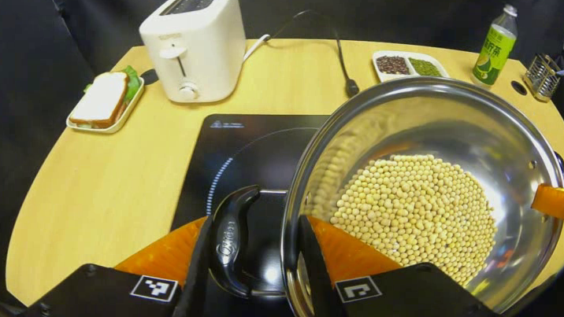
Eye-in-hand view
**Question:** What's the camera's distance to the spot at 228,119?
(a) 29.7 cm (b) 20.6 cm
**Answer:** a

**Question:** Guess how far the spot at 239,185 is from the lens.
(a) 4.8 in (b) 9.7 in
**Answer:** b

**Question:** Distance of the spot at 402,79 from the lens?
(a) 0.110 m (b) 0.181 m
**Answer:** b

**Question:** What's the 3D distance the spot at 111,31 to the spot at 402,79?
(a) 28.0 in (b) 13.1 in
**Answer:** a

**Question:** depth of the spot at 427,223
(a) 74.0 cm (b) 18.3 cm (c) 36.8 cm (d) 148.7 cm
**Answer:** b

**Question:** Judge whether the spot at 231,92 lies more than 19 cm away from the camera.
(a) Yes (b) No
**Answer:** a

